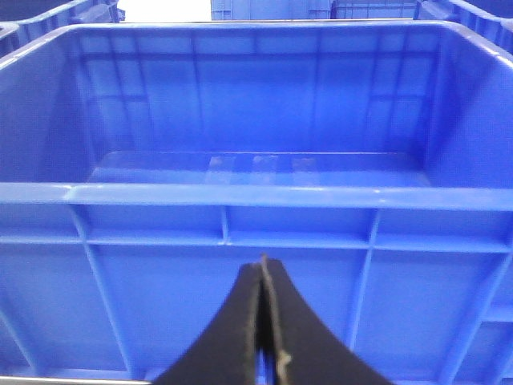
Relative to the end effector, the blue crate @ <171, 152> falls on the left.
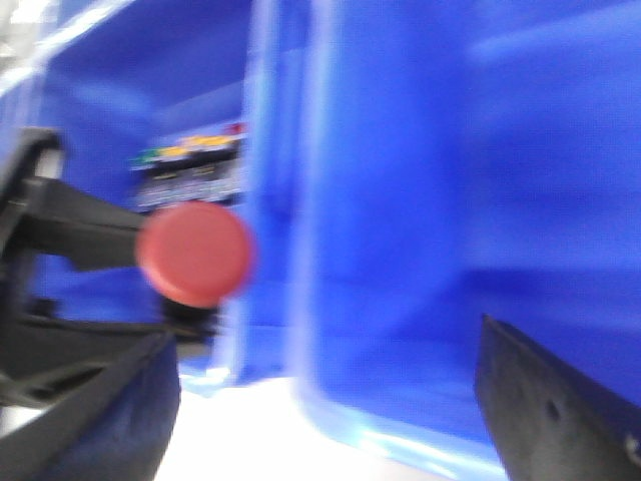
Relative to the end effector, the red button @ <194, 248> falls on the left.
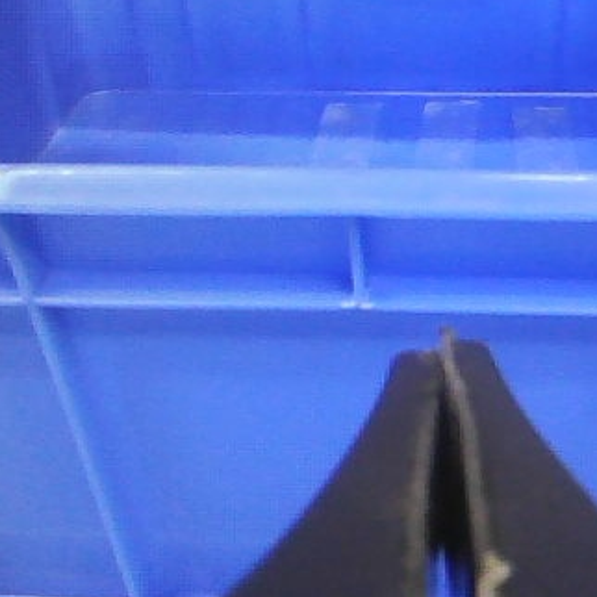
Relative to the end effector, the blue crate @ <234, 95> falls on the left.
